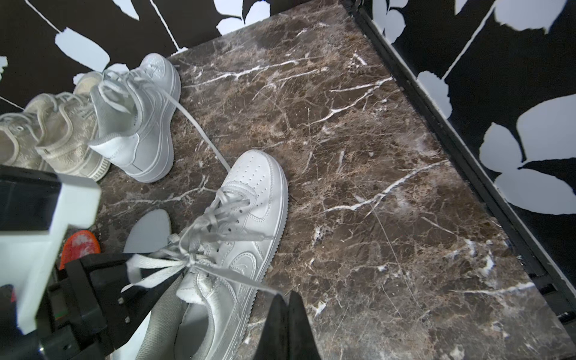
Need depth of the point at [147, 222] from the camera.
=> 0.343 meters.
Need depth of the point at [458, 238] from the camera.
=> 0.271 meters.
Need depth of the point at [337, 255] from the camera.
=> 0.288 meters.
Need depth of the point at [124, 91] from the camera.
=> 0.322 meters.
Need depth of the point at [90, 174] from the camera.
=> 0.380 meters.
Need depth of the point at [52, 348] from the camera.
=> 0.119 meters.
